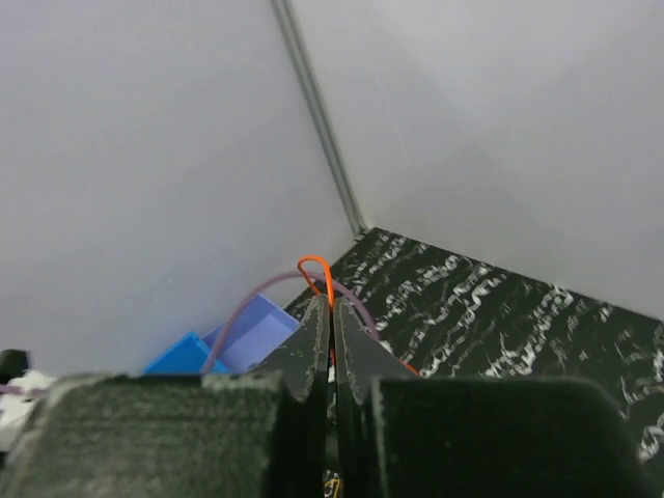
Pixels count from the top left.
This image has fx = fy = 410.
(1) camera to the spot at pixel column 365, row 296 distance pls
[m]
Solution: 0.944 m
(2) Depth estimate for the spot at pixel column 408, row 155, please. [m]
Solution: 0.861 m
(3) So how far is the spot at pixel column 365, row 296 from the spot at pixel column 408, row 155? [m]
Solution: 0.329 m
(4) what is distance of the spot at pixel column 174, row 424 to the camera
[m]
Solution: 0.032 m
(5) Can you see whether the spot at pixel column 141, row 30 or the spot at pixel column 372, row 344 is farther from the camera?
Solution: The spot at pixel column 141, row 30
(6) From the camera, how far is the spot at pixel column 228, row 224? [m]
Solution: 0.904 m
